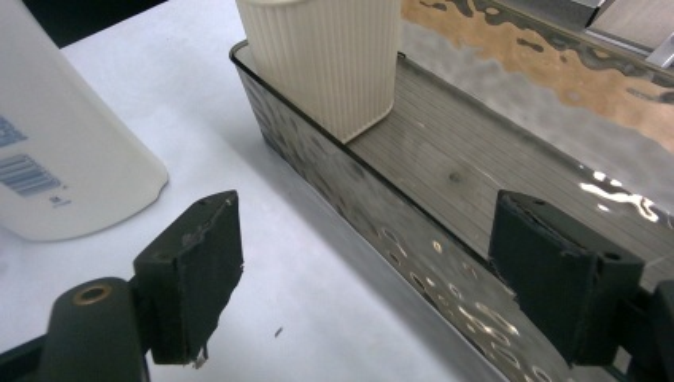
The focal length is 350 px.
Find which of pixel (x=251, y=171) and the white bottle at (x=54, y=144) lies farther from the camera.
Pixel (x=251, y=171).
Report the point-to-point distance between the white bottle at (x=54, y=144) and the ribbed cream bottle at (x=326, y=54).
15 centimetres.
Can you tell how far the ribbed cream bottle at (x=326, y=54) is from the camera?
19 centimetres.
Depth to pixel (x=325, y=155), please.
18 centimetres.
What's the depth of pixel (x=46, y=268) in this frame?
22 centimetres.
From where this photo was taken, how far away is pixel (x=460, y=331)?
18 centimetres.
distance camera pixel (x=323, y=107)
21 centimetres.
